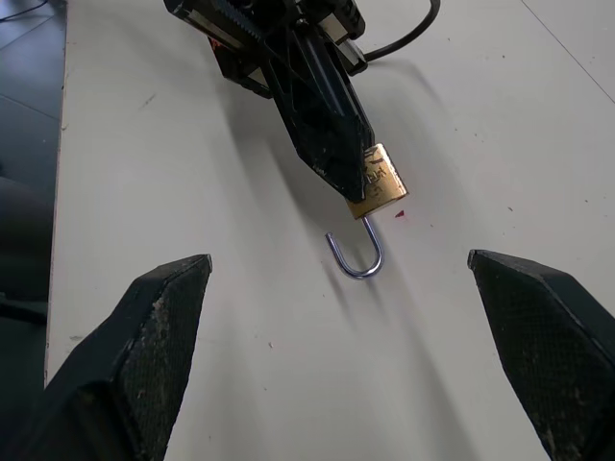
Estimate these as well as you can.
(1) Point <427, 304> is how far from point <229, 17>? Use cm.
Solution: approx. 16 centimetres
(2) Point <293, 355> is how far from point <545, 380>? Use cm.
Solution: approx. 11 centimetres
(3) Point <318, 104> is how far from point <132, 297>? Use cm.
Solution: approx. 10 centimetres
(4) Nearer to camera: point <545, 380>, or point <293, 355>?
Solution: point <545, 380>
